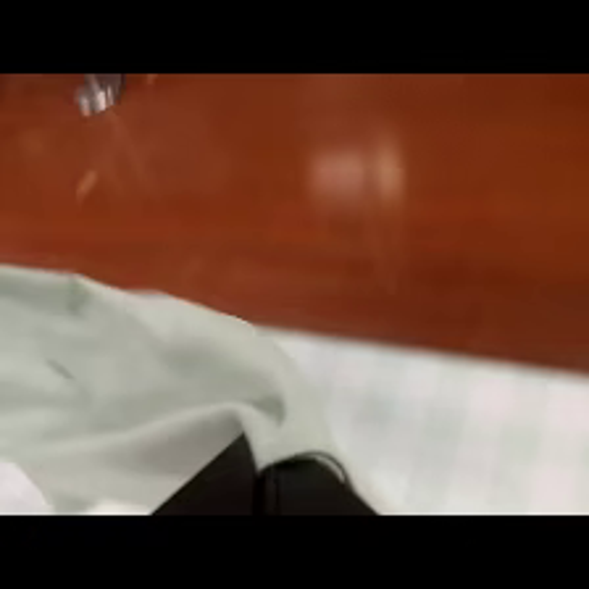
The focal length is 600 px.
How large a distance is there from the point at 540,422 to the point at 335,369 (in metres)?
0.22

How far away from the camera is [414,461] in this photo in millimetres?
634

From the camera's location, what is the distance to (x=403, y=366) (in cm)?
68.2

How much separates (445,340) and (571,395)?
0.14 metres

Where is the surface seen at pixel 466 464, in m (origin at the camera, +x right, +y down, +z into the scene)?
(0.216, 0.140, 0.616)

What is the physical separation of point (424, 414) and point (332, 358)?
0.12 m

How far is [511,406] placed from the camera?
0.62 metres

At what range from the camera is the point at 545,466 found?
0.59 meters

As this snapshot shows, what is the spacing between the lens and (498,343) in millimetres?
649

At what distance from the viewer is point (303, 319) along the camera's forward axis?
0.72 m

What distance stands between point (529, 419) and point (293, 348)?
273mm

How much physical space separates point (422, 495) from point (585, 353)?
0.22m

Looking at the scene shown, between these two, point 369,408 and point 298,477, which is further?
point 369,408

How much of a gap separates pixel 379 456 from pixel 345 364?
0.12 metres

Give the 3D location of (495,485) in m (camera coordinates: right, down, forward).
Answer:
(0.238, 0.157, 0.599)

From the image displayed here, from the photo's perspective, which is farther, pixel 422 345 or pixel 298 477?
pixel 422 345

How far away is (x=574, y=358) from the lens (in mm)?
626

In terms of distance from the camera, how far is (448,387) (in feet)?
2.15

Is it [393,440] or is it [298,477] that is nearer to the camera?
[298,477]

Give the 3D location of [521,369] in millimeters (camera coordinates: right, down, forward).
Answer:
(283, 45, 643)

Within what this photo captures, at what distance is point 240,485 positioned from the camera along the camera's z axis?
151 mm
